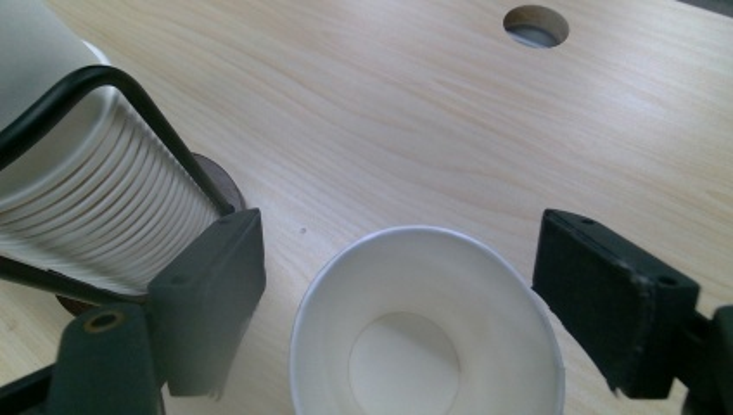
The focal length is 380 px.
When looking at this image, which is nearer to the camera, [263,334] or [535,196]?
[263,334]

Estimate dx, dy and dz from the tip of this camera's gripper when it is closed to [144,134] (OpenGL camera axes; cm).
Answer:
(-8.9, 3.3, -2.3)

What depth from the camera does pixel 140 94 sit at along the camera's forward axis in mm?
125

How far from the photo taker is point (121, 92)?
0.120m

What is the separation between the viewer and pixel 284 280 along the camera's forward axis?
205 mm

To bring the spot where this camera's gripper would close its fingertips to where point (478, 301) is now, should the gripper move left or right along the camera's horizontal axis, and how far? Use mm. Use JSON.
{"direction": "right", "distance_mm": 35}

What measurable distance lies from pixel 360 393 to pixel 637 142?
22.5cm

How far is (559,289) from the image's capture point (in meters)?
0.090

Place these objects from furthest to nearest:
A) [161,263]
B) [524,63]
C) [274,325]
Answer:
1. [524,63]
2. [274,325]
3. [161,263]

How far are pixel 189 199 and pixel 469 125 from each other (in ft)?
0.574

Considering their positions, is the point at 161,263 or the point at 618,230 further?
the point at 618,230

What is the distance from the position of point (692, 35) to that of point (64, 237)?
400mm

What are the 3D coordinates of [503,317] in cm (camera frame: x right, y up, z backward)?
(5.0, -4.0, -13.6)

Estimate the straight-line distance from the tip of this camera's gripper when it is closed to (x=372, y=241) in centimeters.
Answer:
1.5

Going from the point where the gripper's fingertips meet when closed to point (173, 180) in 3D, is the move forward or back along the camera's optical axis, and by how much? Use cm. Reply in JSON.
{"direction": "forward", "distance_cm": 4.5}

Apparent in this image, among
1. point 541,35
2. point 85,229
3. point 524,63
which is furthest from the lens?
point 541,35

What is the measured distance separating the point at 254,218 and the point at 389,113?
0.585 feet

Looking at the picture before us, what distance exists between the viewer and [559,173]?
22.9cm

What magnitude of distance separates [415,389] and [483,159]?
0.139m

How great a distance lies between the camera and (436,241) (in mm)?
129

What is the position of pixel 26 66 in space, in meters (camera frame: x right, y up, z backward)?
(-0.090, 0.037, -0.099)

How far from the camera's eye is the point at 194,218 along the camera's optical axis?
0.178 m

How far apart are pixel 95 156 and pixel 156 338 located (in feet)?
0.276

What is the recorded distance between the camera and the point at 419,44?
0.926ft

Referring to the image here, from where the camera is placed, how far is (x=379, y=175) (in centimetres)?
23.2

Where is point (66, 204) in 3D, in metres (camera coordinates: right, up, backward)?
(-0.096, 0.001, -0.119)
